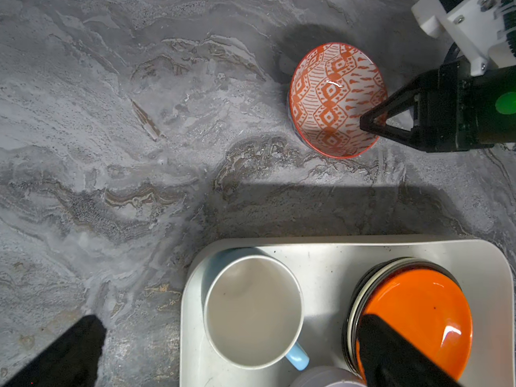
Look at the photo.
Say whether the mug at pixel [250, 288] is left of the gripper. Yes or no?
no
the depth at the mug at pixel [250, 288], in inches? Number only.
12.0
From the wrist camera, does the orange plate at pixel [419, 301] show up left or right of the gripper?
right
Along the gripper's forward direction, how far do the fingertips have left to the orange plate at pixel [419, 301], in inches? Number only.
6.3
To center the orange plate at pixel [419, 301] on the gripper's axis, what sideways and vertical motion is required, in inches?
8.8 right, 7.0 down
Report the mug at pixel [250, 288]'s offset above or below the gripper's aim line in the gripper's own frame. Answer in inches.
6.0 down
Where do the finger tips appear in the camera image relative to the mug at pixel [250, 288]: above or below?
below
